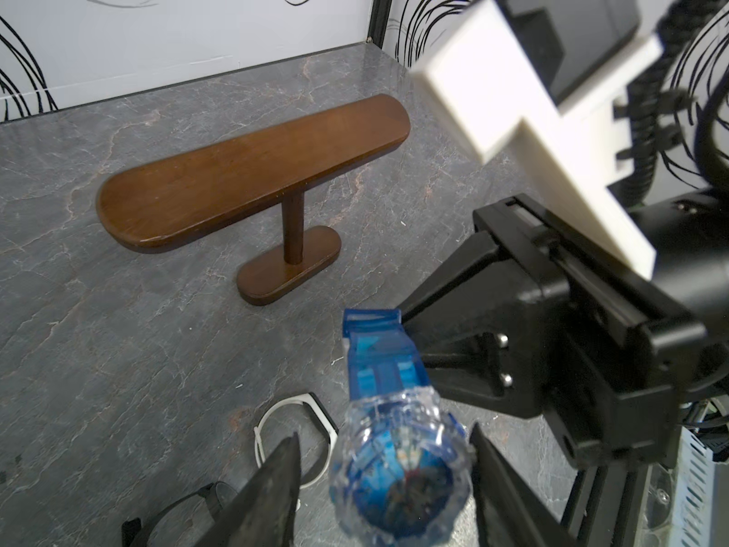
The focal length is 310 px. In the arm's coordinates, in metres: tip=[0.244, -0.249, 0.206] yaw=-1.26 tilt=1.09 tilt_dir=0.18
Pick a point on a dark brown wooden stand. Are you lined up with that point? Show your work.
Dark brown wooden stand: pixel (256, 175)
Going straight down, the gripper lands at: (383, 449)
Error right in the picture ≈ -0.075 m
Error up in the picture ≈ 0.159 m
Picture right, in the arm's axes = (cos(yaw), sin(yaw)) = (cos(-1.26), sin(-1.26)) = (0.306, -0.952)
Picture up, in the arm's axes = (-sin(yaw), cos(yaw)) = (0.952, 0.306)
Move = error right × picture right + error up × picture up = -0.075 × (0.306, -0.952) + 0.159 × (0.952, 0.306) = (0.128, 0.120) m
New position = tip + move = (0.244, -0.249) + (0.128, 0.120) = (0.372, -0.129) m
Distance to move = √(0.128² + 0.120²) = 0.175 m
Lined up (within 0.02 m)? 0.175 ≥ 0.02, so no
